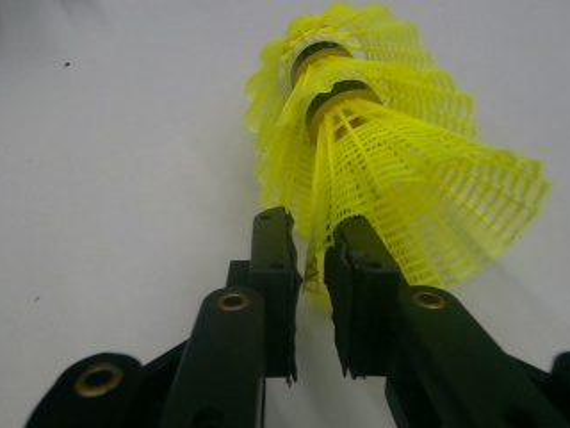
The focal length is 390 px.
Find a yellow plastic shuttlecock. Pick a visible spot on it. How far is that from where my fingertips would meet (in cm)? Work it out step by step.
Where the fingertips would meet: at (304, 236), depth ≈ 11.2 cm
Yellow plastic shuttlecock: at (389, 163), depth ≈ 9.4 cm
Forward = object depth - fingertip depth = 9.4 - 11.2 = -1.8 cm
Right of the fingertips ≈ 1.9 cm
Down from the fingertips ≈ -1.9 cm
Straight-line distance = sqrt(forward^2 + right^2 + down^2) = sqrt((-1.8)^2 + 1.9^2 + (-1.9)^2) = 3.2 cm
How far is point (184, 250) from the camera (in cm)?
13.5
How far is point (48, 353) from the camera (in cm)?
11.4
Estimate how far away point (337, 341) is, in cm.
8.1
